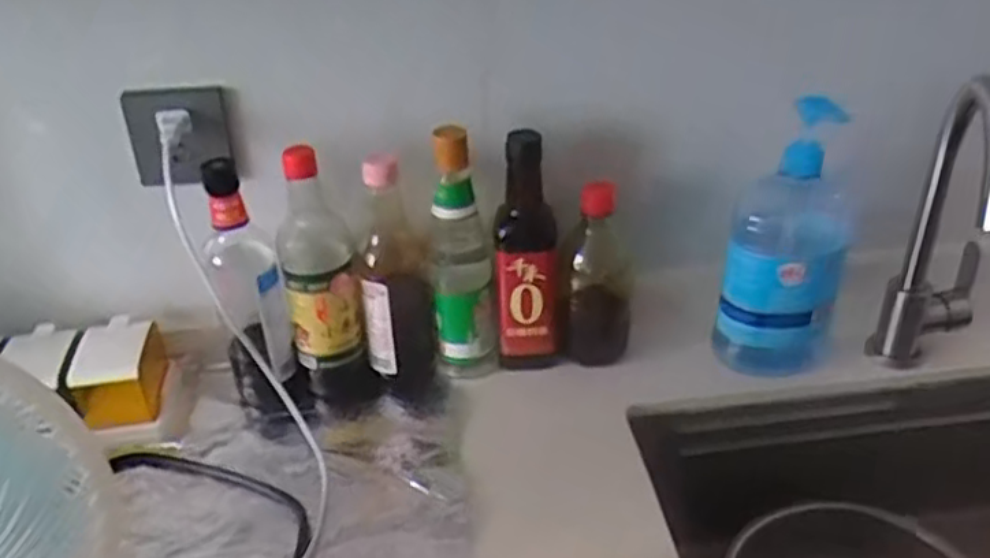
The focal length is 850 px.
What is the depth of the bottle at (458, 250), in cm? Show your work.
Edges: (454, 124), (466, 377)
Physical span ≈ 24.4 cm
Apparent span = √((466 - 454)² + (377 - 124)²) = 253 px
Distance from the camera = focal length · physical span / apparent span = 850 · 24.4 / 253 = 82.0 cm
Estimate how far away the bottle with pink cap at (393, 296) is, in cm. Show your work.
Edges: (379, 155), (409, 405)
Physical span ≈ 24.4 cm
Apparent span = √((409 - 379)² + (405 - 155)²) = 252 px
Distance from the camera = focal length · physical span / apparent span = 850 · 24.4 / 252 = 82.3 cm
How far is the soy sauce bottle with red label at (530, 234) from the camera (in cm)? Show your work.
Edges: (521, 129), (529, 369)
Physical span ≈ 23.5 cm
Apparent span = √((529 - 521)² + (369 - 129)²) = 240 px
Distance from the camera = focal length · physical span / apparent span = 850 · 23.5 / 240 = 83.2 cm
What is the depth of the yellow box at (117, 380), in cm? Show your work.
Edges: (117, 316), (117, 426)
Physical span ≈ 10.7 cm
Apparent span = 426 - 316 = 110 px
Distance from the camera = focal length · physical span / apparent span = 850 · 10.7 / 110 = 82.7 cm
